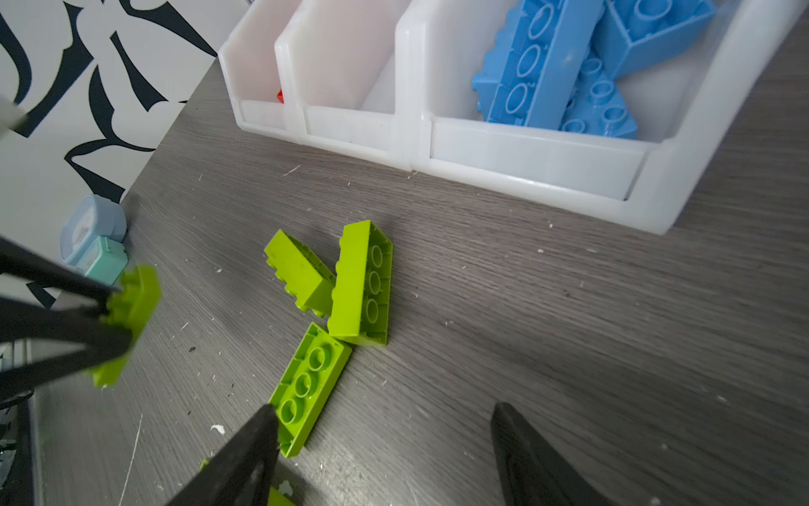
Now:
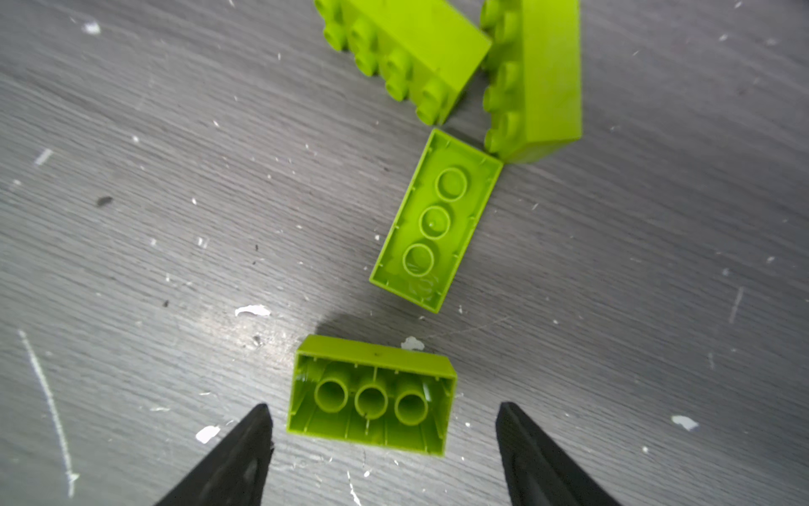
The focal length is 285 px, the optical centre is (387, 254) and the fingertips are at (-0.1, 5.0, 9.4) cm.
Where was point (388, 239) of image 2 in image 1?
[274, 393]
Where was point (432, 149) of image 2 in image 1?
[310, 334]
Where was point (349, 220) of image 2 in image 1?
[276, 375]
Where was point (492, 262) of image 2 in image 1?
[349, 427]
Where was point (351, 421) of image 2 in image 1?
out of view
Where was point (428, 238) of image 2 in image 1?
[297, 396]
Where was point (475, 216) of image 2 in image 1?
[327, 382]
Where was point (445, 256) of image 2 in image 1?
[305, 411]
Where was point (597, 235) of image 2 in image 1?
[431, 418]
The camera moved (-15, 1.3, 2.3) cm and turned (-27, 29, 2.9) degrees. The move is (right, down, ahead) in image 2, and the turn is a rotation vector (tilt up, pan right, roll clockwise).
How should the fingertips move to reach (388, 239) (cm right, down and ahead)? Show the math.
In image 1: (274, 393)
Lens distortion: small
With the camera's turn undone = (274, 393) rotated by (27, -29, -2.9) degrees = (84, 281)
Disparity in x = 84 − 388 = -304 px
Pixels from centre = 84 − 387 = -303 px
Depth = (focal length × move right − pixels from centre × move ahead) ÷ disparity = (285 × (-15) − (-303) × 2.3) ÷ (-304) = (-4275 − (-696.9)) ÷ (-304) = -3578.1 ÷ (-304) = 11.8 cm
Right of the camera = (x − centre x) × depth ÷ focal length = (388 − 387) × 11.8 ÷ 285 = 0.0 cm
Down from the camera = (y − centre y) × depth ÷ focal length = (239 − 254) × 11.8 ÷ 285 = -0.6 cm
From the fingertips = (right, down, depth) − fingertips = (0.0, -0.6, 11.8) − (-0.1, 5.0, 9.4) = (0.1, -5.6, 2.4) cm
Is that point where the fingertips would close? no
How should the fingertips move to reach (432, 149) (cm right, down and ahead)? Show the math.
In image 1: (310, 334)
Lens distortion: small
With the camera's turn undone = (310, 334) rotated by (27, -29, -2.9) degrees = (116, 207)
Disparity in x = 116 − 432 = -316 px
Pixels from centre = 116 − 387 = -271 px
Depth = (focal length × move right − pixels from centre × move ahead) ÷ disparity = (285 × (-15) − (-271) × 2.3) ÷ (-316) = (-4275 − (-623.3)) ÷ (-316) = -3651.7 ÷ (-316) = 11.6 cm
Right of the camera ≈ 1.9 cm
Down from the camera ≈ -4.0 cm
From the fingertips = (right, down, depth) − fingertips = (1.9, -4.0, 11.6) − (-0.1, 5.0, 9.4) = (2.0, -9.0, 2.2) cm
Is that point where the fingertips would close? no
